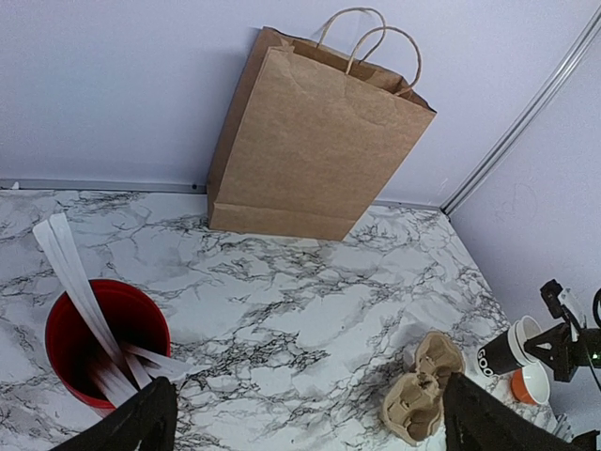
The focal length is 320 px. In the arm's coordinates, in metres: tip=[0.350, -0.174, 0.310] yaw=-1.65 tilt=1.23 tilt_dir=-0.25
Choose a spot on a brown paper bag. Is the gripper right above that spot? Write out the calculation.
Brown paper bag: at (322, 126)
Spot straight below the gripper: (199, 445)
Offset right in the picture ~ 0.054 m
Offset up in the picture ~ 0.340 m
Picture right, in the arm's axes = (cos(yaw), sin(yaw)) = (cos(-1.65), sin(-1.65)) = (-0.079, -0.997)
Picture up, in the arm's axes = (-sin(yaw), cos(yaw)) = (0.997, -0.079)
Move = offset right * picture right + offset up * picture up = 0.054 * (-0.079, -0.997) + 0.340 * (0.997, -0.079) = (0.335, -0.081) m
Target = tip + move = (0.350, -0.174) + (0.335, -0.081) = (0.685, -0.255) m
Distance to move = sqrt(0.335**2 + (-0.081)**2) = 0.345 m
Lined up (within 0.02 m)? 0.345 >= 0.02, so no
